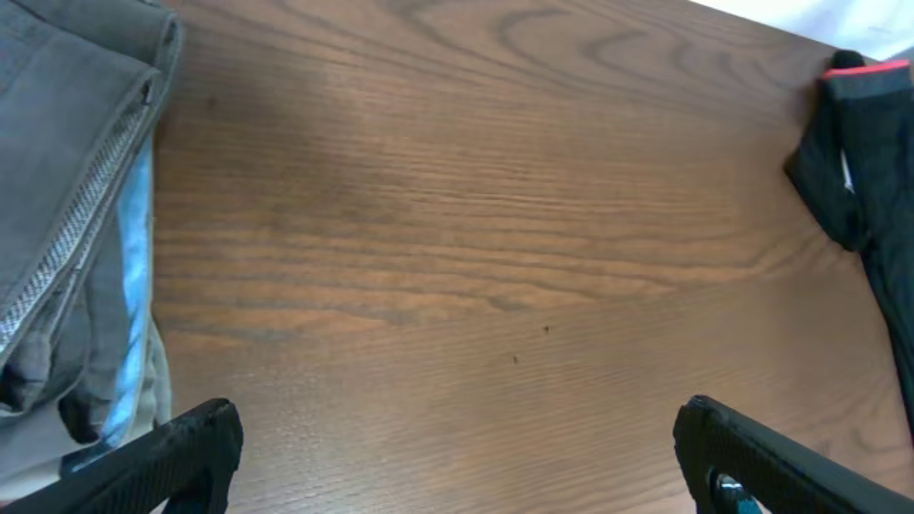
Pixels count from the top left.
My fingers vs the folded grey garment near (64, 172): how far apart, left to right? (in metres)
Left 0.162 m
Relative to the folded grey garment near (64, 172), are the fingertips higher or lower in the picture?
Lower
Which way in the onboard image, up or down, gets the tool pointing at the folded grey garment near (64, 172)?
Up
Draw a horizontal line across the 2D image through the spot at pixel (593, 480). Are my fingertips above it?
Yes
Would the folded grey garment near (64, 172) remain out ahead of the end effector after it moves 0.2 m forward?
No
